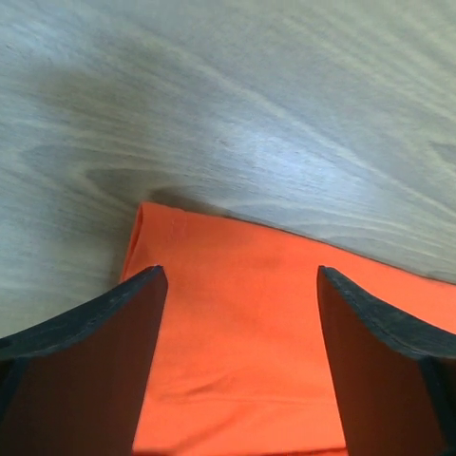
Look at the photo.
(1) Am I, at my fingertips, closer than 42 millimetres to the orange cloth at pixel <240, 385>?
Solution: No
